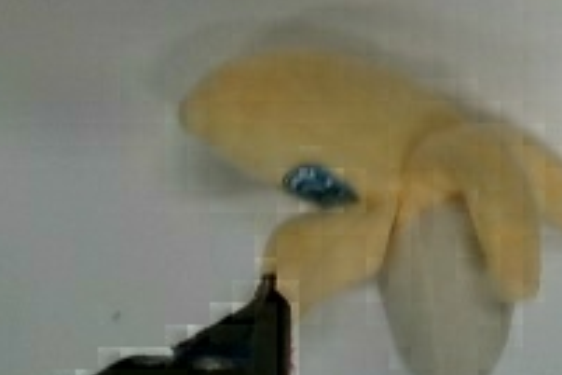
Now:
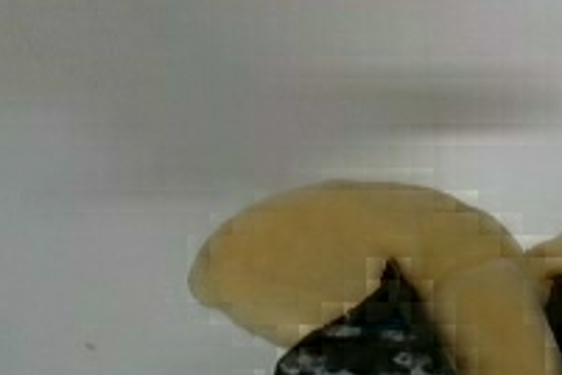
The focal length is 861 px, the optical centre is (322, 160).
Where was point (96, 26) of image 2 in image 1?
[13, 93]
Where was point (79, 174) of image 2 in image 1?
out of view
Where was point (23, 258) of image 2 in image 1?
out of view
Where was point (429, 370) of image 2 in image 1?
on the gripper
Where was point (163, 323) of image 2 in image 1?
out of view
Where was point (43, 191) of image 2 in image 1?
out of view
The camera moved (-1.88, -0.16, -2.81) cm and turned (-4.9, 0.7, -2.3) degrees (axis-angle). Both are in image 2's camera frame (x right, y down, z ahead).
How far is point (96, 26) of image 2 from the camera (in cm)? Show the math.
In image 1: (13, 93)
Lens distortion: small
With the camera's turn undone = (13, 93) rotated by (4.9, -0.7, 2.3) degrees = (2, 5)
Parallax in x = 2 − 96 = -94 px
Pixels from centre = 2 − 322 = -320 px
Depth = (focal length × move right − pixels from centre × move ahead) ÷ parallax = (861 × (-1.88) − (-320) × (-2.81)) ÷ (-94) = (-1618.68 − 899.2) ÷ (-94) = -2517.88 ÷ (-94) = 26.8 cm
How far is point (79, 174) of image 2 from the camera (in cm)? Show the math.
In image 1: out of view, so can't triangulate
Estimated depth ≈ 26.8 cm
